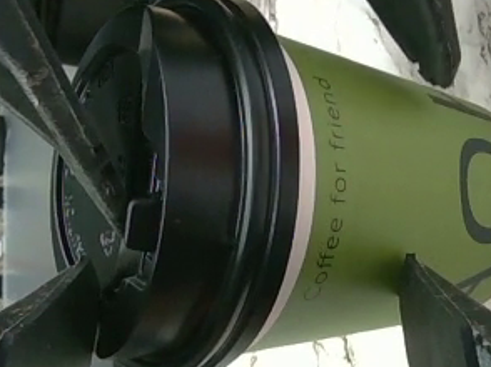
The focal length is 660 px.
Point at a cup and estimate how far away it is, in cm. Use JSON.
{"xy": [293, 167], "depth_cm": 12.5}
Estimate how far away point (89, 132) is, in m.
0.129
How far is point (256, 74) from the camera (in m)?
0.127
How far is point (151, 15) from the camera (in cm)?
13.4
